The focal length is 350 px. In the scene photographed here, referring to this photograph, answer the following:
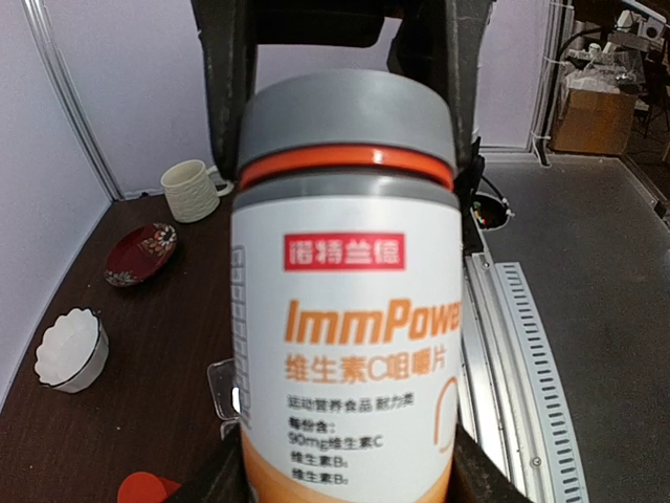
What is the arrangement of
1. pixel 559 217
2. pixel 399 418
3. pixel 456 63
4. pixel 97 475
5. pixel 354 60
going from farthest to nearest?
pixel 354 60, pixel 559 217, pixel 97 475, pixel 456 63, pixel 399 418

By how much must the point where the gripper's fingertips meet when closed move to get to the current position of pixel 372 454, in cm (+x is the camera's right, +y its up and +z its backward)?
(0.4, 2.0, 3.8)

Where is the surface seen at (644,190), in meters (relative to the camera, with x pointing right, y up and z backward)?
(0.651, 0.156, -0.564)

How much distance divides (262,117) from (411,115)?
2.8 cm

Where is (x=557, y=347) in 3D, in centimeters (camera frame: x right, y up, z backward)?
(26.3, -10.5, -37.4)

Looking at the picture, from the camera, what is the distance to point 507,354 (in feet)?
1.25

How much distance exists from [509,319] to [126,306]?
22.40 inches

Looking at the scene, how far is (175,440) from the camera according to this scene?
34.3 centimetres

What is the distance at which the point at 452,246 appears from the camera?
64 mm

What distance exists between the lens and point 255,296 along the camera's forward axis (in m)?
0.06

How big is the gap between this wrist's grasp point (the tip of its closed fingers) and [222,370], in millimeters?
356

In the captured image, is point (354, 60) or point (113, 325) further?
point (354, 60)

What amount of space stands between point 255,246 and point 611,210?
71.0cm

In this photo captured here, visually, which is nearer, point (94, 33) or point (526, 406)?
point (526, 406)

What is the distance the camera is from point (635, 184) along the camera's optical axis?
1.898 feet

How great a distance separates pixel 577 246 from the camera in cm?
48.2

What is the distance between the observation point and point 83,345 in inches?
17.03

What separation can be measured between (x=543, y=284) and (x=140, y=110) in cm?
83.3

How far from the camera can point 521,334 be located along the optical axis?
39.4cm

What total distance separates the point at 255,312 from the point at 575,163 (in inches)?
31.94

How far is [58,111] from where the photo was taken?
557mm

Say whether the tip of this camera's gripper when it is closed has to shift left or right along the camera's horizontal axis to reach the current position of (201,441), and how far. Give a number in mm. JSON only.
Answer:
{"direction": "left", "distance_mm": 164}

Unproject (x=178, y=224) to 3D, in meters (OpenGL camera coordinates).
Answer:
(-0.321, 0.072, -0.627)

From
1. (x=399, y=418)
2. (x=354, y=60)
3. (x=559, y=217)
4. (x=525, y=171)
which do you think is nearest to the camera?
(x=399, y=418)

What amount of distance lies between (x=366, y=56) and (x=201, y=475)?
2.153 feet

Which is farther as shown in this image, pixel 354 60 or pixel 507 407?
pixel 354 60

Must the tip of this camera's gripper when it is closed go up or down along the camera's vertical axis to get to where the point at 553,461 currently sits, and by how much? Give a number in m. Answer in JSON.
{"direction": "down", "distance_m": 0.154}
